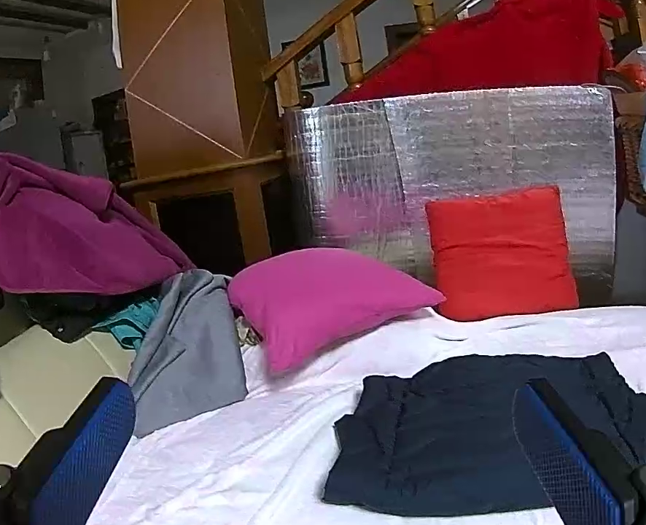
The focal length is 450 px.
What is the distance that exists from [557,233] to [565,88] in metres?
0.409

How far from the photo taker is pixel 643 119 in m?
0.783

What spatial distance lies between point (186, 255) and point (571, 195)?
1145 mm

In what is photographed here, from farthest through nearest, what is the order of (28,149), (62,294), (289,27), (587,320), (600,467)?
1. (289,27)
2. (28,149)
3. (587,320)
4. (62,294)
5. (600,467)

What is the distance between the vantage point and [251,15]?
1230 millimetres

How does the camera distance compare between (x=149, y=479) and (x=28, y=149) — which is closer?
(x=149, y=479)

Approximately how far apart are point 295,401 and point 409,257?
2.227 feet

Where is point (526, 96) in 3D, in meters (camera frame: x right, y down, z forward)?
(0.572, -0.460, 1.096)

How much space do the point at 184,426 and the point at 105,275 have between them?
324mm

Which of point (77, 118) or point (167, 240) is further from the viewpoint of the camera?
point (77, 118)

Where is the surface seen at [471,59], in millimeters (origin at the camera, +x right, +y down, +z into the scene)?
(424, -574, 1129)

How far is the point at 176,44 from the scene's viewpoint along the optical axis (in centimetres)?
109.2

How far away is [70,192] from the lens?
82.4 cm

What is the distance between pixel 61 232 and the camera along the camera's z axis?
2.389ft

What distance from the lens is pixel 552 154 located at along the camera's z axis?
113.0 cm

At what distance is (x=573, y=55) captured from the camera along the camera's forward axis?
102.6 centimetres

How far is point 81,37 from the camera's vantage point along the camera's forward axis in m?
3.948

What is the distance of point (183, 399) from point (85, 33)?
4.783 metres

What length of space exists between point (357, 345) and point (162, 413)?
0.419 meters

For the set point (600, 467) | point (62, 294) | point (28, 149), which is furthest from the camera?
point (28, 149)

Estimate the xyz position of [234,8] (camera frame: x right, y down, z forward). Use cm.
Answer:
(-25.1, -72.0, 110.5)

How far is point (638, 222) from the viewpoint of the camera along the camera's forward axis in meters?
1.107
